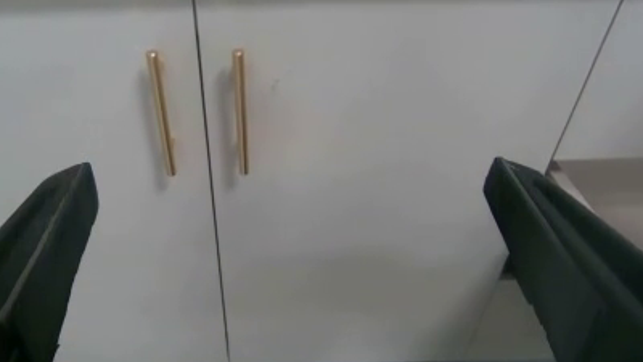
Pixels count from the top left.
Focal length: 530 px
Prompt: Find the depth of the spot at (211, 106). Answer in m.
Response: 0.480m.

Prompt: Find the depth of the spot at (442, 42). Answer in m.
Response: 0.471m.

Prompt: Find the depth of the spot at (209, 303). Answer in m.
Response: 0.681m.

Prompt: Find the depth of the spot at (176, 248). Answer in m.
Response: 0.602m.

Prompt: Find the depth of the spot at (256, 279). Answer in m.
Response: 0.657m.

Prompt: Find the depth of the spot at (134, 158). Answer in m.
Response: 0.508m.

Prompt: How far from the camera would you say the spot at (574, 177) is? Answer in m.
Response: 0.751m.

